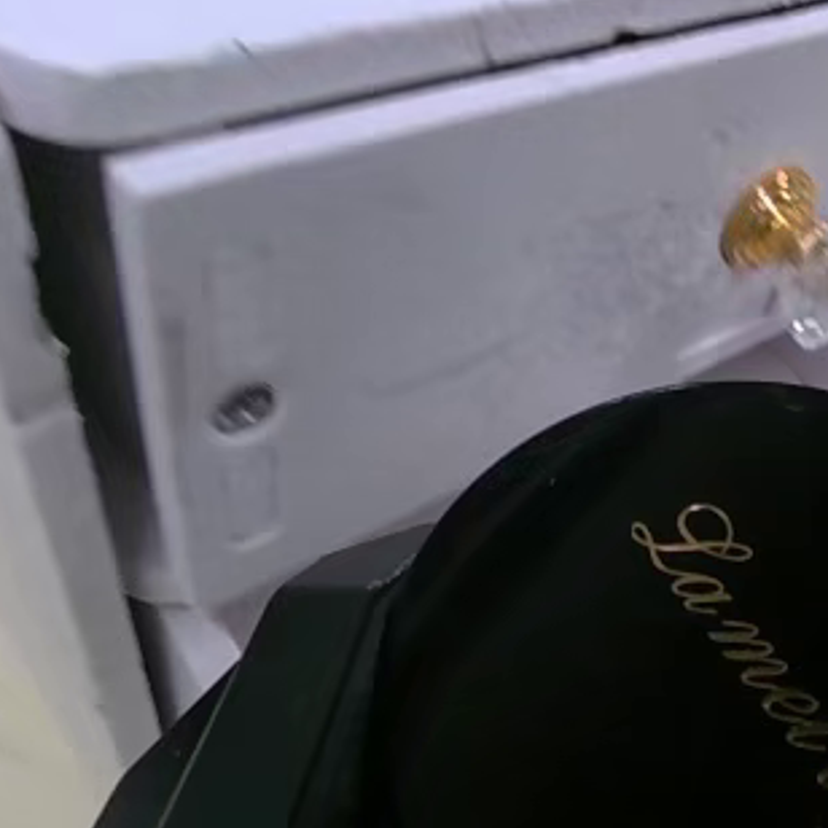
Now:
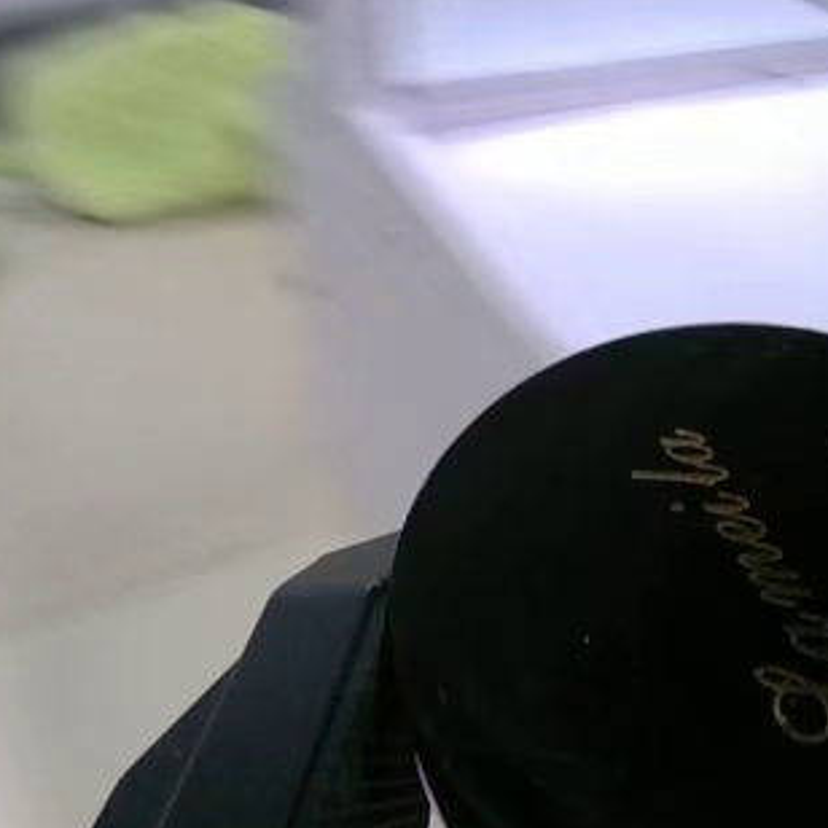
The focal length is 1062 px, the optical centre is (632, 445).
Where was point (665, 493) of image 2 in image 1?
moved
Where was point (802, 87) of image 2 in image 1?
out of view
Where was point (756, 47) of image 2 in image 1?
out of view
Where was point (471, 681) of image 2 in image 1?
on the gripper
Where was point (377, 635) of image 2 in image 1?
on the gripper
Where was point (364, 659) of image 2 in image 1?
on the gripper
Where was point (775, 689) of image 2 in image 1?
on the gripper
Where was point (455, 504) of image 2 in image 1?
on the gripper
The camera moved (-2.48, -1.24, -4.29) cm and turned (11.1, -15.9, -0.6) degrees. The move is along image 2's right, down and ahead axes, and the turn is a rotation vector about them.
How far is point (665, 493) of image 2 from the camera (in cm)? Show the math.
Match in image 1: it moved, so can't triangulate
Depth by eye ≈ 7.6 cm
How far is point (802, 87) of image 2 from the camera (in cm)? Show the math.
Match in image 1: out of view, so can't triangulate
Depth by eye ≈ 23.7 cm
